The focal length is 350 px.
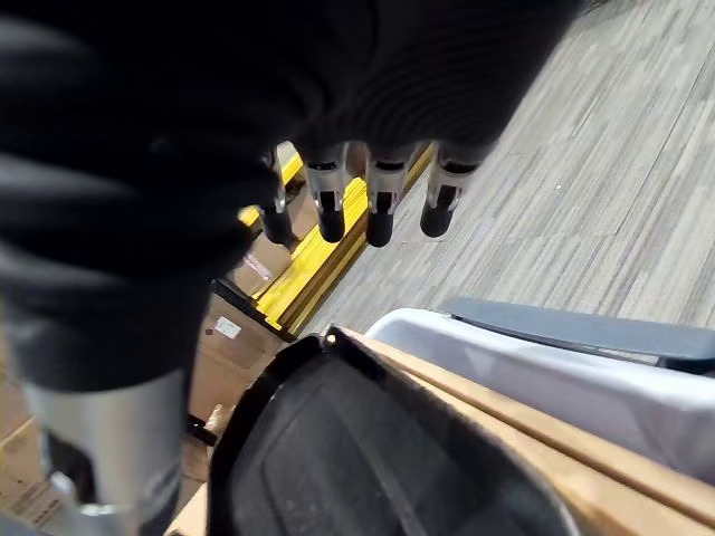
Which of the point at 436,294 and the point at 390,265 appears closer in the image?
the point at 436,294

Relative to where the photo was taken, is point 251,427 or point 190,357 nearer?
point 190,357

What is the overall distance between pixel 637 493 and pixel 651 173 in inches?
40.32

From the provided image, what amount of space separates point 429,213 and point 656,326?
0.125 m

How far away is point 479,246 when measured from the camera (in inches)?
45.60

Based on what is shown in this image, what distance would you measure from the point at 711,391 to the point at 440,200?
13.4 cm

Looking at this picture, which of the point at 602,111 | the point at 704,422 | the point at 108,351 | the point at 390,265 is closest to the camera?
the point at 108,351

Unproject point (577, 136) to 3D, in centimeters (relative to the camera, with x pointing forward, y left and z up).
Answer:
(112.4, -75.1, 47.4)

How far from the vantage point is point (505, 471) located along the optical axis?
4.40 inches

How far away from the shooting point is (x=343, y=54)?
2.47 inches

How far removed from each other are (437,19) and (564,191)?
115.3 cm

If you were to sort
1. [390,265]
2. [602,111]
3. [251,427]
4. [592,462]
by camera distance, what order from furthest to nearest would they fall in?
[390,265], [602,111], [251,427], [592,462]

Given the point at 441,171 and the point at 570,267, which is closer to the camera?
the point at 441,171

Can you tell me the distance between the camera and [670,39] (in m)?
1.061

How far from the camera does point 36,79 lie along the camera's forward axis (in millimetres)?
45

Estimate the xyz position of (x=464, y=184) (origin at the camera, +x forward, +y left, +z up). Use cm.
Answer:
(14.4, -5.0, 4.1)

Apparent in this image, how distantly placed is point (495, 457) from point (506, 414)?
0.028 m

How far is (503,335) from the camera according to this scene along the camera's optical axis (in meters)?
0.238

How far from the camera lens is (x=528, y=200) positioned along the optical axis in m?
1.113

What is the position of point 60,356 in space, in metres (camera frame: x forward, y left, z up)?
(0.059, 0.047, -0.012)

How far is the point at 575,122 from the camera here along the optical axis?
3.854ft

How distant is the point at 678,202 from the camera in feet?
2.411

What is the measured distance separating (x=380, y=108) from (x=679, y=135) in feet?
3.726
